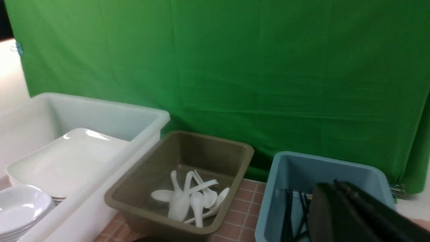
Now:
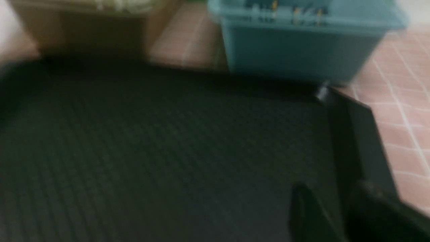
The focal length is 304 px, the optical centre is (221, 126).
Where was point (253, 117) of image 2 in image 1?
out of view
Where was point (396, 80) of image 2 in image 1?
out of view
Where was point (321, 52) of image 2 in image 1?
out of view
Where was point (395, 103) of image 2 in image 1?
out of view
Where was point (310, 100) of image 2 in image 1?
out of view
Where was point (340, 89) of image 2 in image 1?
out of view
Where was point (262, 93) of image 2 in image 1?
out of view
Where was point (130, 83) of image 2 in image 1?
out of view
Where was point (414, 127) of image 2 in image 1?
out of view
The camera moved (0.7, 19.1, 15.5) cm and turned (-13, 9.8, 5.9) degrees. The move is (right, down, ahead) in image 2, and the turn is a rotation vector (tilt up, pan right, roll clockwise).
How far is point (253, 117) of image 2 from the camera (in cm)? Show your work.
Match in image 1: out of view, so can't triangulate
Estimated depth ≈ 35.8 cm
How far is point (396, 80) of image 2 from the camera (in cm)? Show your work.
Match in image 1: out of view, so can't triangulate
Estimated depth ≈ 45.6 cm
